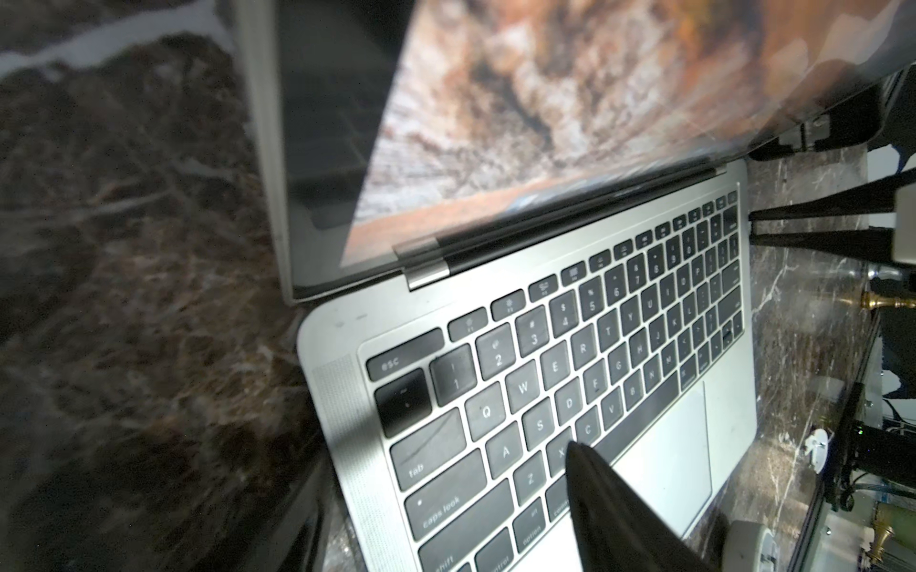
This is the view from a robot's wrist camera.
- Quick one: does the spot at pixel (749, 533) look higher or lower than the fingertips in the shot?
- Lower
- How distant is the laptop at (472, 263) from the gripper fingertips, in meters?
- About 0.059 meters
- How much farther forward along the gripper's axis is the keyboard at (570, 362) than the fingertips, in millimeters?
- About 49 millimeters
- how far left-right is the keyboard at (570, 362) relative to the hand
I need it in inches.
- Right: 2.1 inches
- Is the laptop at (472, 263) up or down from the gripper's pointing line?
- Up
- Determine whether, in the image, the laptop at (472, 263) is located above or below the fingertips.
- Above
